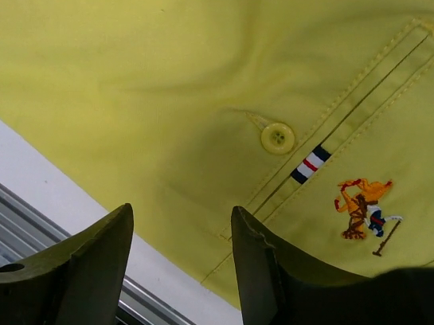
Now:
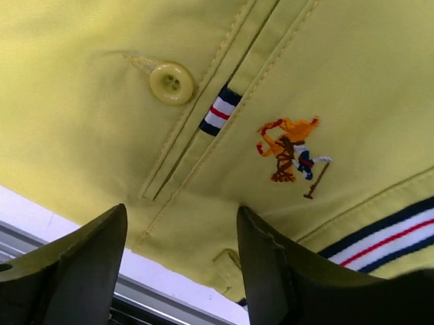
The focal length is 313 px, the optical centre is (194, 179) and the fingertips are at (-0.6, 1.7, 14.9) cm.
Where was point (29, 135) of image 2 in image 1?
[144, 164]
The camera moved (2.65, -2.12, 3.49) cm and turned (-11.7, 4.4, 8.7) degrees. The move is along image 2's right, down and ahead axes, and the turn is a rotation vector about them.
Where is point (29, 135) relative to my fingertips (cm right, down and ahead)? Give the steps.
Same point in image 1: (144, 164)
Lens distortion: small
Corrected for the turn = (144, 164) rotated by (11.7, -4.4, -8.7) degrees = (110, 108)
Shift in x = 110 - 29 = 81 px
Pixels from centre = 110 - 194 = -84 px
Depth = (focal length · move right - pixels from centre · move ahead) / shift = (313 · 2.65 - (-84) · 3.49) / 81 = (829.45 - (-293.16)) / 81 = 1122.61 / 81 = 13.9 cm
Right of the camera = (x - centre x) · depth / focal length = (29 - 194) · 13.9 / 313 = -7.3 cm
Down from the camera = (y - centre y) · depth / focal length = (135 - 179) · 13.9 / 313 = -2.0 cm
Offset = (right, down, depth) - fingertips = (-7.3, -2.0, 13.9) - (-0.6, 1.7, 14.9) = (-6.7, -3.7, -1.0) cm
Would the fingertips close on that exact spot? no
